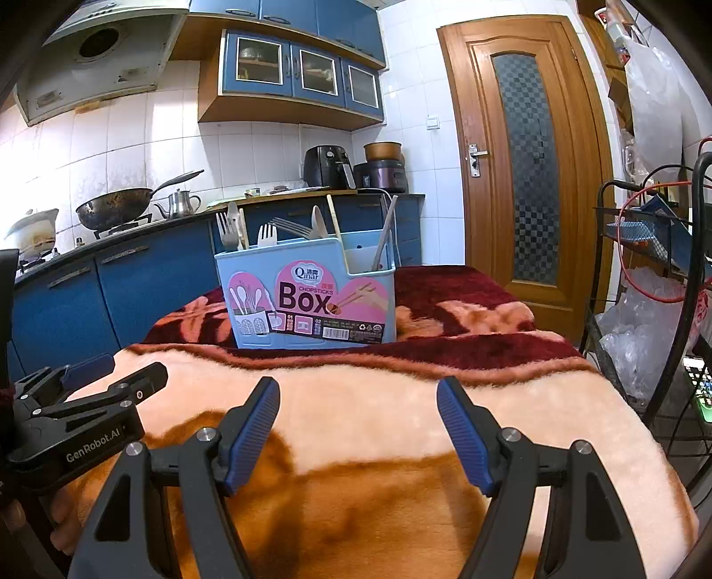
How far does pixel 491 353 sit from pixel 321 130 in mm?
1767

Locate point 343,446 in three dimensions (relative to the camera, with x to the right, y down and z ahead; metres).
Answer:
(-0.008, 0.085, 0.156)

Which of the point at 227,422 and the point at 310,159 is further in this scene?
the point at 310,159

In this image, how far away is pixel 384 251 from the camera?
298mm

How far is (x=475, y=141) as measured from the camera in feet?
3.66

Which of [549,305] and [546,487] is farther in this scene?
[549,305]

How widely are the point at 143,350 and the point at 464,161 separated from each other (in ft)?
5.00

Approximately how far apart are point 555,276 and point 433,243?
761mm

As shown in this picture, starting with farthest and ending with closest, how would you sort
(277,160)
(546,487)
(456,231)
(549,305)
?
(456,231) > (277,160) > (549,305) > (546,487)

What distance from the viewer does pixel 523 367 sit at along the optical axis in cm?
20.1

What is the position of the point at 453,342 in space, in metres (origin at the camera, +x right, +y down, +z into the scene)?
(0.095, 0.033, 0.256)

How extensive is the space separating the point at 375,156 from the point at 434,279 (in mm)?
1240

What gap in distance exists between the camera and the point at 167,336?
1.126 ft

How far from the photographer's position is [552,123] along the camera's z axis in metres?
0.84

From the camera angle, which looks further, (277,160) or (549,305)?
(277,160)

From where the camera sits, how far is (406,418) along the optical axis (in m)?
0.17

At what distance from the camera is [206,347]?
0.30 metres

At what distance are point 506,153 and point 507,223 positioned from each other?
0.37 m

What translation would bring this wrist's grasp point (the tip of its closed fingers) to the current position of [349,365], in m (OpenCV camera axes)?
(-0.008, 0.014, 0.111)

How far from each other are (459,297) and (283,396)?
279 mm

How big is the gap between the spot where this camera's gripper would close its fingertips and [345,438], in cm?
5.7

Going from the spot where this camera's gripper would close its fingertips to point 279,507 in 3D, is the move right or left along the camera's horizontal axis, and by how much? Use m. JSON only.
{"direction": "left", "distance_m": 0.042}

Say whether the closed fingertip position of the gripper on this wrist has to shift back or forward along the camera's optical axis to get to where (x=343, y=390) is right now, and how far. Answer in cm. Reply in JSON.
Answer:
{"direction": "forward", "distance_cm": 7.8}

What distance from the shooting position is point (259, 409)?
0.301 feet

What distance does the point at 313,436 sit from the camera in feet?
0.54

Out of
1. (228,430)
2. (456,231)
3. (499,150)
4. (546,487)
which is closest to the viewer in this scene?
(228,430)

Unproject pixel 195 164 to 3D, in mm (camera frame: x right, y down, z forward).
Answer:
(-774, -692, 1005)
